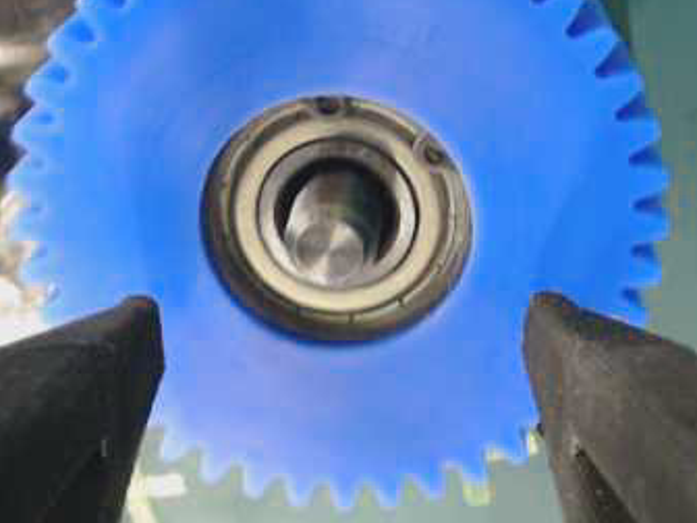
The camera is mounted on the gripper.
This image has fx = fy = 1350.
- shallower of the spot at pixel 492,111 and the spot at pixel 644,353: The spot at pixel 644,353.
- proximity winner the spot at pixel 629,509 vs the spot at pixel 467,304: The spot at pixel 629,509.
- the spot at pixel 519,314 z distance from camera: 0.18 m.
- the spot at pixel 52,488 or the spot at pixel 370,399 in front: The spot at pixel 52,488.
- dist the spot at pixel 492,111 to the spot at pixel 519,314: 0.03 m.
